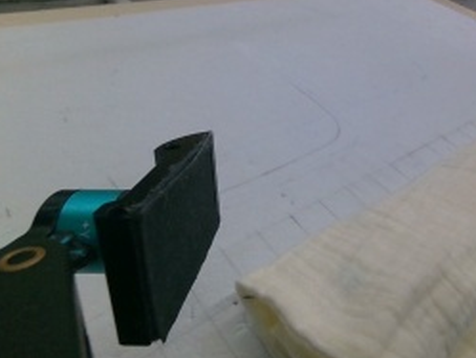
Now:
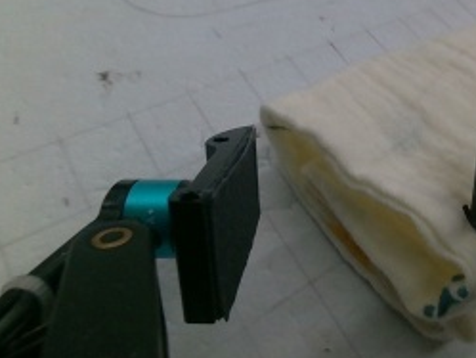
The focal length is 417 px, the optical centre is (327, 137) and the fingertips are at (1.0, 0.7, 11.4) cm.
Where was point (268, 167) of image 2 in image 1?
[245, 329]
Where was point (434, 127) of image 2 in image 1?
[368, 269]
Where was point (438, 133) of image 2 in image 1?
[371, 272]
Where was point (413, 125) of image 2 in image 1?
[352, 272]
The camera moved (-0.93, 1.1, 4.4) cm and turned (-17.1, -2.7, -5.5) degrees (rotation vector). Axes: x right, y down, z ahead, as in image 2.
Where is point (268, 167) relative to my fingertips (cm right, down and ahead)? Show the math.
Same point in image 1: (245, 329)
Lens distortion: small, but the shift is too small to rely on once the turn is undone
Depth ≈ 12.7 cm
Right of the camera = (x − centre x) × depth / focal length = (268 − 327) × 12.7 / 417 = -1.8 cm
Down from the camera = (y − centre y) × depth / focal length = (167 − 137) × 12.7 / 417 = 0.9 cm
From the fingertips = (right, down, depth) − fingertips = (-1.8, 0.9, 12.7) − (1.0, 0.7, 11.4) = (-2.8, 0.2, 1.3) cm
Is that point where the fingertips would close? maybe
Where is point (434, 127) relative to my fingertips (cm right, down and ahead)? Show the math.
Same point in image 1: (368, 269)
Lens distortion: small
Without the rotation = (368, 269) rotated by (17.1, 2.7, 5.5) degrees = (379, 145)
Shift in x = 379 − 434 = -55 px
Pixels from centre = 379 − 327 = 52 px
Depth = (focal length × move right − pixels from centre × move ahead) / shift = (417 × (-0.93) − 52 × 4.4) / (-55) = (-387.81 − 228.8) / (-55) = -616.61 / (-55) = 11.2 cm
Right of the camera = (x − centre x) × depth / focal length = (434 − 327) × 11.2 / 417 = 2.9 cm
Down from the camera = (y − centre y) × depth / focal length = (127 − 137) × 11.2 / 417 = -0.3 cm
From the fingertips = (right, down, depth) − fingertips = (2.9, -0.3, 11.2) − (1.0, 0.7, 11.4) = (1.9, -1.0, -0.2) cm
Is that point where the fingertips would close? maybe
